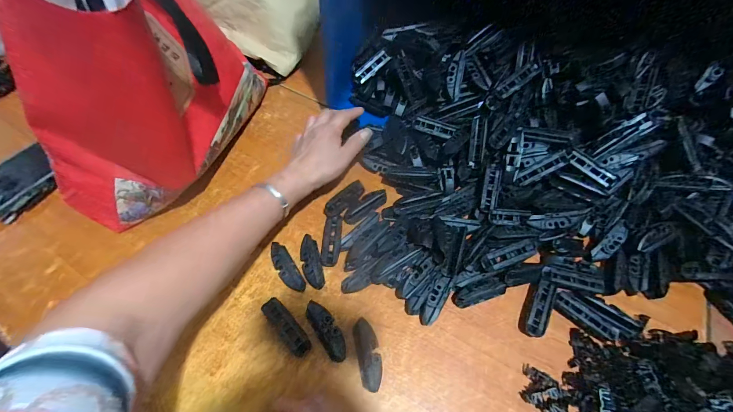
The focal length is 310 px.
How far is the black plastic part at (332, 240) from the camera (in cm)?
40.6
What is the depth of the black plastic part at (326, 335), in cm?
34.7
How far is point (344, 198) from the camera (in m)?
0.428
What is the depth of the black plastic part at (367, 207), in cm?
44.0
